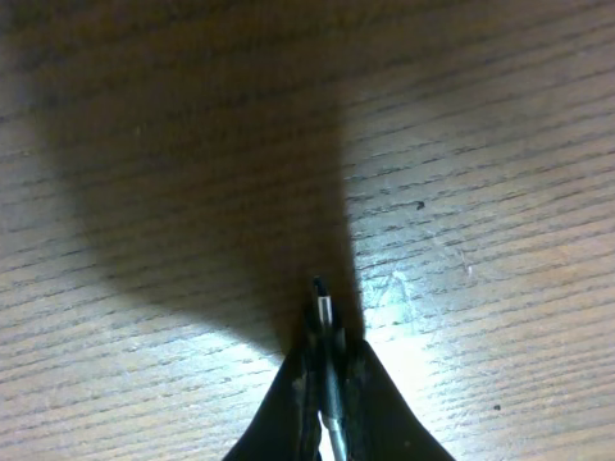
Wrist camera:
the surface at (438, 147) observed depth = 2.8 inches
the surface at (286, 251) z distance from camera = 3.1 inches
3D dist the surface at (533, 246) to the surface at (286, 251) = 2.0 inches
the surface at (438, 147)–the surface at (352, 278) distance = 1.2 inches
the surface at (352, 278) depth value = 3.3 inches
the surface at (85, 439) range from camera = 4.0 inches
